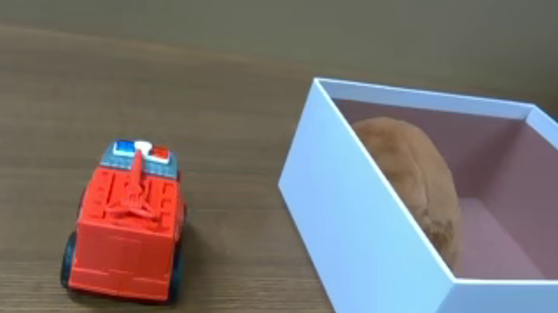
(1) What is the length of the red toy truck at its widest or tallest, whichever is longer? Reply in plain English.
Solution: About 3.2 in, I think.
(2) Planning a pinch grasp: is the red toy truck narrower than the 4 in finger gap? Yes or no?
Solution: Yes.
(3) What distance is the red toy truck from the camera at? Reply in plain English.
Solution: It's roughly 11.0 in from the lens.
(4) Guess how far the brown plush is from the lens. Reply in plain English.
Solution: I'd say 13.6 in.
